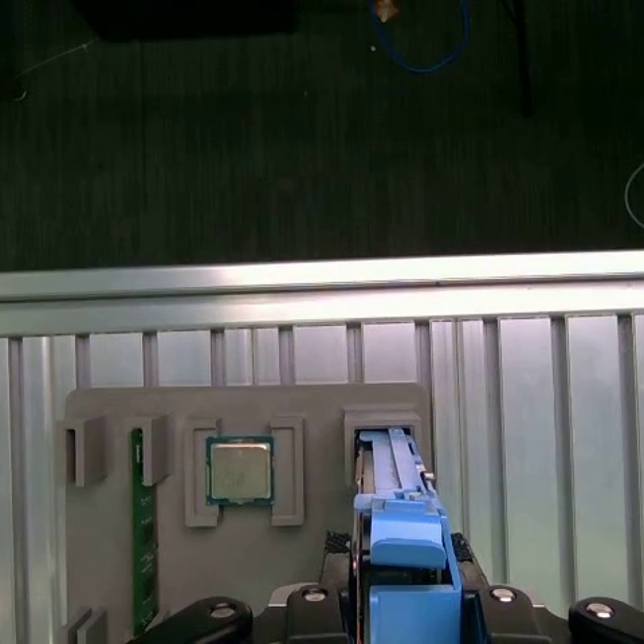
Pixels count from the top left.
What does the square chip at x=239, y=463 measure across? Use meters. 0.035m.
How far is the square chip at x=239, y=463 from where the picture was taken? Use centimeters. 28.7cm.
